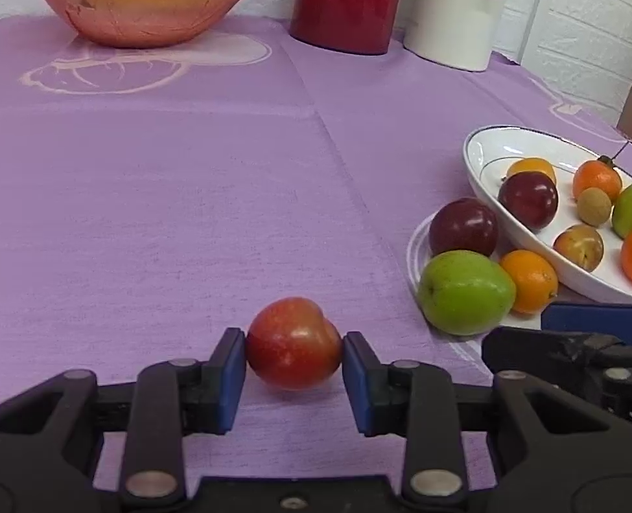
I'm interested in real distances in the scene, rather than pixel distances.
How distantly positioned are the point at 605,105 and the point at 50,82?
3.261 ft

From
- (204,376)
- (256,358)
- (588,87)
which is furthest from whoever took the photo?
(588,87)

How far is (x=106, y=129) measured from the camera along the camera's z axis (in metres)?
0.301

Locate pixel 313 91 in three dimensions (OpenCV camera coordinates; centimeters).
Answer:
(-0.2, -15.0, 42.1)

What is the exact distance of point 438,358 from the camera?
19.9 cm

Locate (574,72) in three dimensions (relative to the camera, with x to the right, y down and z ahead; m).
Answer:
(0.504, -0.346, 0.787)

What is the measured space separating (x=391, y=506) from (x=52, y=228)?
8.51 inches

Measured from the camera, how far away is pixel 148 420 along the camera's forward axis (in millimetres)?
77

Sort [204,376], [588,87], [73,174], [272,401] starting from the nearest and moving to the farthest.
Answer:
[204,376]
[272,401]
[73,174]
[588,87]

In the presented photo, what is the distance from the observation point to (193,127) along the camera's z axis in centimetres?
32.4

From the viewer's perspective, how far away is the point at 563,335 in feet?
0.474

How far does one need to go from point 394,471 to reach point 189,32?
45.3 centimetres

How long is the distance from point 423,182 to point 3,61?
1.372ft

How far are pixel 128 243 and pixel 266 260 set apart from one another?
0.067 metres

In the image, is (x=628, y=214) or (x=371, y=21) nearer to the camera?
(x=628, y=214)

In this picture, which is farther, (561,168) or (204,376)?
(561,168)

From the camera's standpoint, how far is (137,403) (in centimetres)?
8.2

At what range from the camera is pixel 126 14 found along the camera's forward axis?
38.0 cm

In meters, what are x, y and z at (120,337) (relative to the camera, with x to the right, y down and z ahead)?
(-0.076, 0.032, 0.177)

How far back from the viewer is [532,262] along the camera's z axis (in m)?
0.218

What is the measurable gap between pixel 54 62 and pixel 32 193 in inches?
9.59

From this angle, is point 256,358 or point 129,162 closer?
point 256,358

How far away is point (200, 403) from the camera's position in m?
0.101
